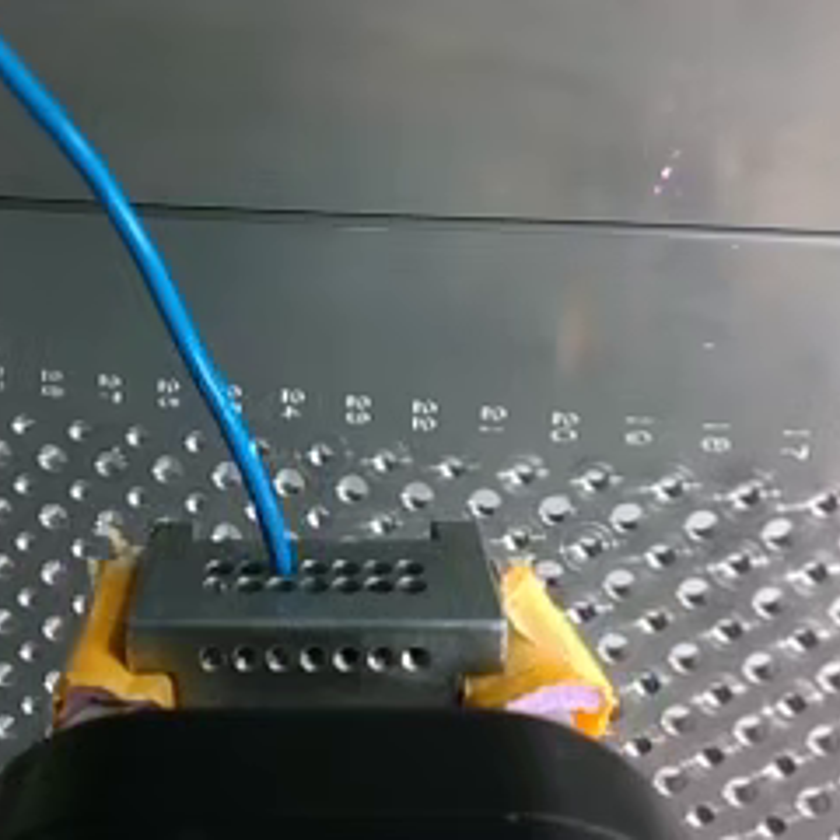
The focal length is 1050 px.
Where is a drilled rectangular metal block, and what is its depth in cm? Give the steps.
Position in the image: (365, 631)
Edge pixels: (130, 617), (501, 613)
Span in pixels = √((501 - 130)² + (617 - 613)²) = 371 px
True span ≈ 4.0 cm
Depth = focal length · true span / span in pixels = 1050 · 4.0 / 371 = 11.3 cm
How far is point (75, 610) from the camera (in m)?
0.355
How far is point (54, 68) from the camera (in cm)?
31.2
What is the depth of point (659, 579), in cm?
30.4
